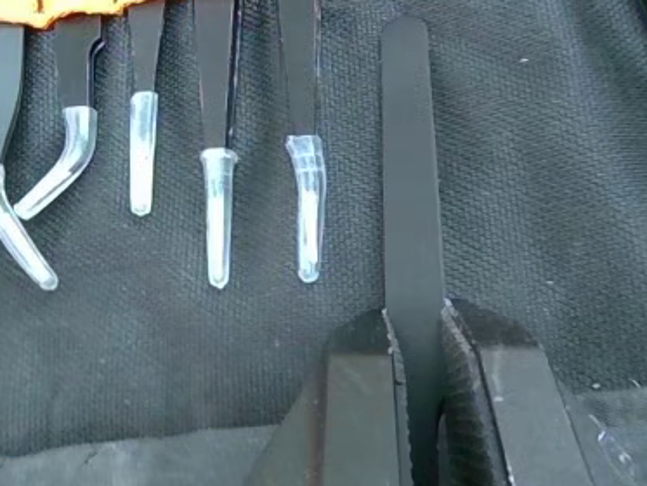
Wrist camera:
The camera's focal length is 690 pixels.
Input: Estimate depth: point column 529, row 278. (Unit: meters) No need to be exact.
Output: about 0.11 meters
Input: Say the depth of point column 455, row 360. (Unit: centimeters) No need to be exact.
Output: about 8 centimeters
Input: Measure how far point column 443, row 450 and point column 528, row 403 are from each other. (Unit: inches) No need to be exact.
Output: about 1 inch
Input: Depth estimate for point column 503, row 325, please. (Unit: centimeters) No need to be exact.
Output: about 8 centimeters
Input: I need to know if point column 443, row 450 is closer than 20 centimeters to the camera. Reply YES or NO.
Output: YES
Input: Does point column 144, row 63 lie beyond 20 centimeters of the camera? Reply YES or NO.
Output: NO
